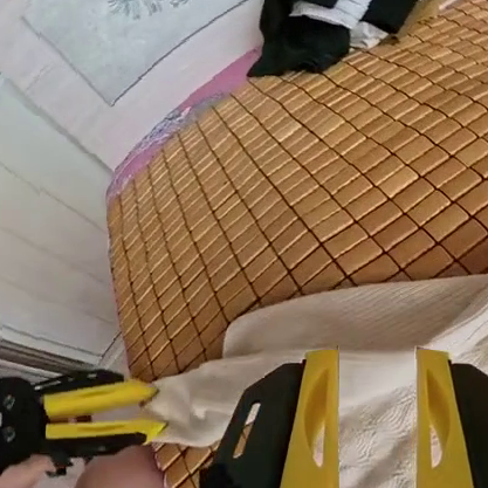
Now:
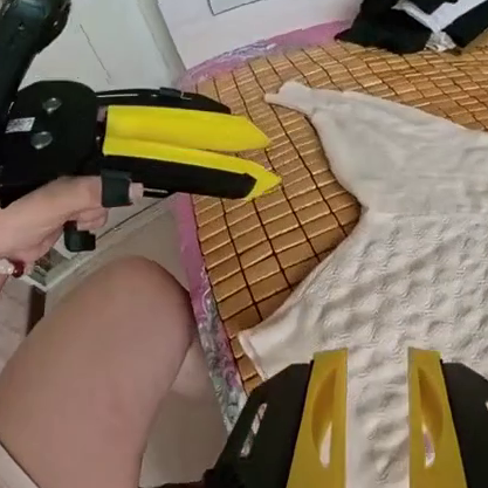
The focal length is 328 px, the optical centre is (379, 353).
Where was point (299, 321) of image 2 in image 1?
out of view
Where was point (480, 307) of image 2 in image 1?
out of view
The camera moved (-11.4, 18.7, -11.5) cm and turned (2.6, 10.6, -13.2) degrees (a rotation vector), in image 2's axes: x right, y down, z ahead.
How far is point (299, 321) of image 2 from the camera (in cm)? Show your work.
In image 1: out of view, so can't triangulate
Depth by eye ≈ 33.7 cm
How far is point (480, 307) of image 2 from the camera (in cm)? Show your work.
In image 1: out of view, so can't triangulate
Depth by eye ≈ 34.2 cm
